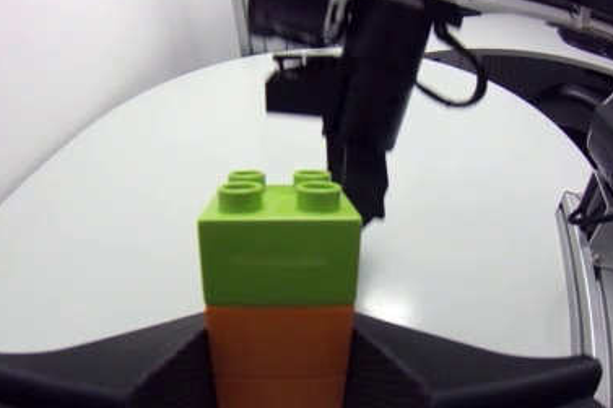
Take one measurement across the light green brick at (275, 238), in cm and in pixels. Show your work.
Real span ≈ 3.4 cm
Endpoints: (199, 238), (358, 238)
Apparent span = 358 − 199 = 159 px
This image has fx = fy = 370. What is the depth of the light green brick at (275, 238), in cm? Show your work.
Depth = focal length × real span / apparent span = 370 × 3.4 / 159 = 7.9 cm
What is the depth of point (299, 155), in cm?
51.8
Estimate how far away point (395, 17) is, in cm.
20.1
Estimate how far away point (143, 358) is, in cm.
5.5
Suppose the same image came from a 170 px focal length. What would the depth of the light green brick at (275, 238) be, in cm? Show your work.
Depth = focal length × real span / apparent span = 170 × 3.4 / 159 = 3.6 cm
